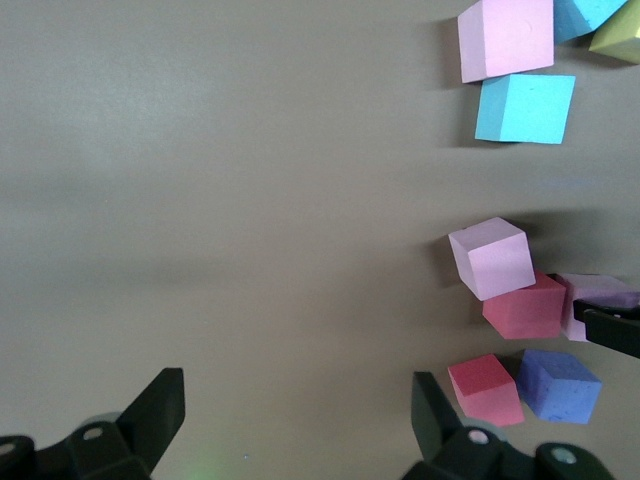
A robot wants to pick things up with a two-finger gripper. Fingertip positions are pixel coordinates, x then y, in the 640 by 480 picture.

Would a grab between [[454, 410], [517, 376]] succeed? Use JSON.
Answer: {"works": true}

